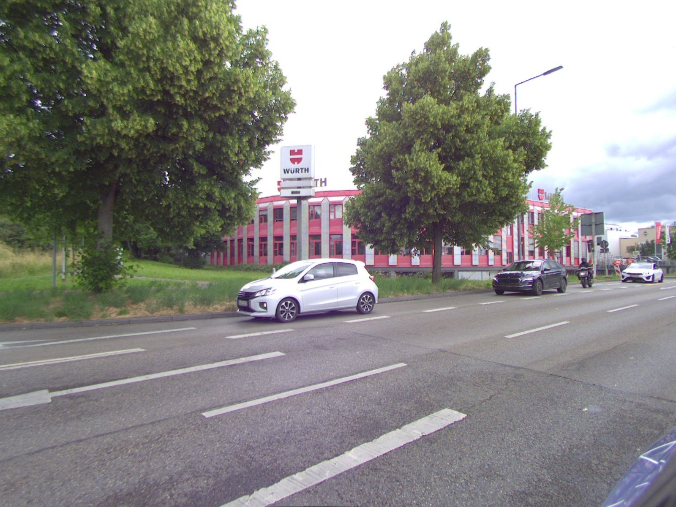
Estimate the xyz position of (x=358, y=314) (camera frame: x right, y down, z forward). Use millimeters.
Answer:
(523, 1509, 10778)

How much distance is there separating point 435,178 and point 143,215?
10389 millimetres

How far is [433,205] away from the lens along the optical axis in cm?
1738

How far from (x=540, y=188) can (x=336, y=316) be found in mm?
46712

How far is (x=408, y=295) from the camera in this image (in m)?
15.8

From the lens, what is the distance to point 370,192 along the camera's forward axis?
62.4ft

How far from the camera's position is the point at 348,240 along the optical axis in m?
39.7

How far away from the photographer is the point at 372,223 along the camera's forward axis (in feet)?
64.0

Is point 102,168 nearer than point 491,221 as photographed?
Yes

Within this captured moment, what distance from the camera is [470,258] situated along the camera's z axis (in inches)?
1622

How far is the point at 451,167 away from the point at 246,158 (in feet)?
34.3

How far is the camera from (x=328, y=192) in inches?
1604

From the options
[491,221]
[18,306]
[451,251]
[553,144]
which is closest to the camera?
[18,306]

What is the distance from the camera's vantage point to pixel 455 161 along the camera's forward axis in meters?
18.1

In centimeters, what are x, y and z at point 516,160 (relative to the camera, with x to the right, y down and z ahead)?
(712, -358, 1716)

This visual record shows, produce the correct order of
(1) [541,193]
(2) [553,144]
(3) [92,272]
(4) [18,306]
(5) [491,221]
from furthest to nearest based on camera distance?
(1) [541,193] → (5) [491,221] → (2) [553,144] → (3) [92,272] → (4) [18,306]

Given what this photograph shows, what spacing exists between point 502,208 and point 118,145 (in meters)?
18.6

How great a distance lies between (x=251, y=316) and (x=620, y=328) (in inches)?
329

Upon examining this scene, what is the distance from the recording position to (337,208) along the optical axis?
152 ft

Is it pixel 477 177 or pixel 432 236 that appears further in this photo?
pixel 432 236

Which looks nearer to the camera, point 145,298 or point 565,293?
point 145,298

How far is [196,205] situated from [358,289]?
5.12 meters

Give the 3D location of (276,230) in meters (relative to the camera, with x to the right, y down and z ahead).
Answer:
(-6.33, -2.26, 42.71)
